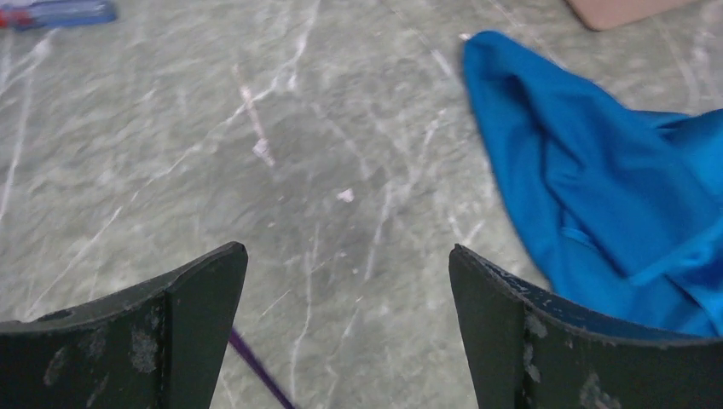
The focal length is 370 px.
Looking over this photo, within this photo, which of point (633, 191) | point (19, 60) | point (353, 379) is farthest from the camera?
point (19, 60)

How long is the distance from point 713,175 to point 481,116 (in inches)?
6.78

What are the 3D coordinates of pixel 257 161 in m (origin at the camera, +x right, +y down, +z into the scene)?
(-0.085, -0.037, 0.303)

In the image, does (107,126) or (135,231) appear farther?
(107,126)

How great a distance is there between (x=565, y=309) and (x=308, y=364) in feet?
0.709

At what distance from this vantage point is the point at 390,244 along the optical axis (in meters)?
0.293

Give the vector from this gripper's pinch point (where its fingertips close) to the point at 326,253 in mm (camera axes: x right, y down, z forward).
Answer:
(-21, 19, 137)

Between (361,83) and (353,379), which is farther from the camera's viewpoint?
(361,83)

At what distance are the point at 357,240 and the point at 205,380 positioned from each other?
18.7cm

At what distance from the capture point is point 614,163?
0.286 meters

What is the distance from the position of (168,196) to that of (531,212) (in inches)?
11.56

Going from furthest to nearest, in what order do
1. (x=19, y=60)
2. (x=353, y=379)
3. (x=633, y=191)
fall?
(x=19, y=60) → (x=633, y=191) → (x=353, y=379)

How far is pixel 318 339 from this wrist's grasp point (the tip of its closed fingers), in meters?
0.143

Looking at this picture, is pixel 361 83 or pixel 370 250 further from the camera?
pixel 361 83

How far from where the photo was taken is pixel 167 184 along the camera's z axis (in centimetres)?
29.0

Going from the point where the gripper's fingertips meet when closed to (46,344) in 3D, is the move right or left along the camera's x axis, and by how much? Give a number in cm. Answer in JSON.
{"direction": "left", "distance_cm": 4.2}

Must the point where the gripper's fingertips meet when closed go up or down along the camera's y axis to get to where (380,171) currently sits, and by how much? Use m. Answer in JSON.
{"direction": "up", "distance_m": 0.047}

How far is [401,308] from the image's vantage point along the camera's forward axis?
0.279 metres

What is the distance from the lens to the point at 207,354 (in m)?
0.113

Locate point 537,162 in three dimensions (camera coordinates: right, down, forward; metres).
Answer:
(0.155, -0.039, 0.321)

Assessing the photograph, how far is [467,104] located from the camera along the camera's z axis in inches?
13.39

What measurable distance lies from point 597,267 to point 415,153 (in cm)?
17.5

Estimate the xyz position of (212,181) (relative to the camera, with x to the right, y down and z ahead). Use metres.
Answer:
(-0.118, -0.021, 0.294)

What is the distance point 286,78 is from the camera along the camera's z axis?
330mm

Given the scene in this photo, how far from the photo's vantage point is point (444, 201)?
309 millimetres

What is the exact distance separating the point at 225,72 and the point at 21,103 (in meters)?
0.163

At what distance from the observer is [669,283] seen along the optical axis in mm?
303
